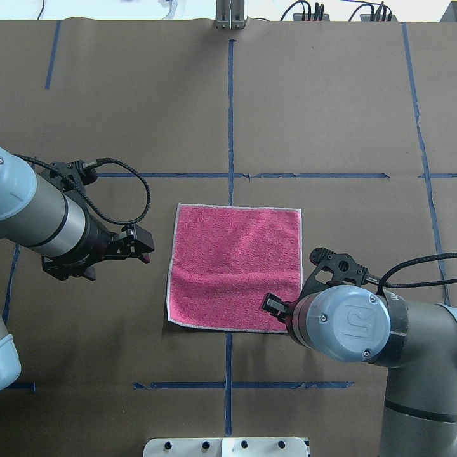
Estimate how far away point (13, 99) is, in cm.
95.6
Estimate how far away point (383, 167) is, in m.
0.905
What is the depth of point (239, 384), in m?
0.758
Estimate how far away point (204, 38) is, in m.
1.021
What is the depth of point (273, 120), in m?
0.943
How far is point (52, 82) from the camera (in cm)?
97.4
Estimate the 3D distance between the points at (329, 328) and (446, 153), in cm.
64.5
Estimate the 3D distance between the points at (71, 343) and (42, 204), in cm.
40.5
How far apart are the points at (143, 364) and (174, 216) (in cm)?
27.8
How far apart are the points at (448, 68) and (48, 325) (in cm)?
98.3
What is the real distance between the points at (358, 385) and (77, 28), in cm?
96.0
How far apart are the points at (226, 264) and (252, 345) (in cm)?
15.3
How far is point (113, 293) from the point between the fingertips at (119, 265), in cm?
13.1
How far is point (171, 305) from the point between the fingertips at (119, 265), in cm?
13.8
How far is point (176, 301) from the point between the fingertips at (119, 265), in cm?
14.3
